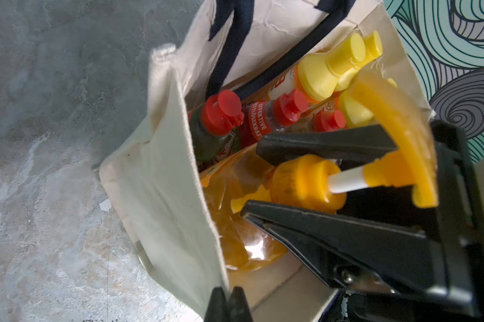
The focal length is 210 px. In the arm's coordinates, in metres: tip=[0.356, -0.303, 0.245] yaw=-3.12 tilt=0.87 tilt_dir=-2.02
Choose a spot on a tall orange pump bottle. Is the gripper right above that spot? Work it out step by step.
Tall orange pump bottle: at (304, 183)
Spot straight below the gripper: (208, 286)
Gap right in the picture ≈ 0.036 m
Gap up in the picture ≈ 0.049 m
Picture right, in the arm's axes = (cos(yaw), sin(yaw)) = (cos(-3.12), sin(-3.12)) = (-1.000, -0.022)
Picture up, in the arm's axes = (-sin(yaw), cos(yaw)) = (0.022, -1.000)
Move = gap right · picture right + gap up · picture up = 0.036 · (-1.000, -0.022) + 0.049 · (0.022, -1.000) = (-0.035, -0.050) m
Target = tip + move = (0.356, -0.303) + (-0.035, -0.050) = (0.321, -0.353) m
Distance to move = √((-0.035)² + (-0.050)²) = 0.061 m
Lined up (within 0.02 m)? 0.061 ≥ 0.02, so no
